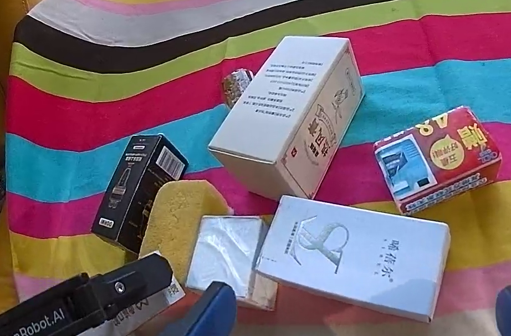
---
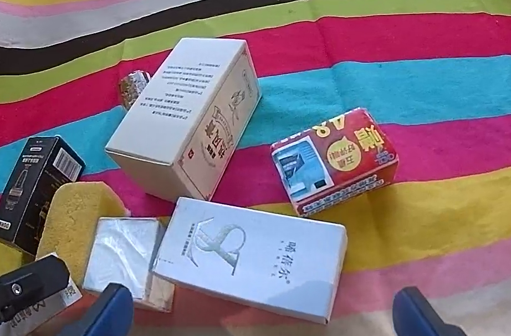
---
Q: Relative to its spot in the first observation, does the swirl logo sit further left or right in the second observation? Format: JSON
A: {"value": "left"}
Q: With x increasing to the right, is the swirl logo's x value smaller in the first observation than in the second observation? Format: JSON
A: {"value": "no"}
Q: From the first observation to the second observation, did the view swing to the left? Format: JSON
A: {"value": "no"}
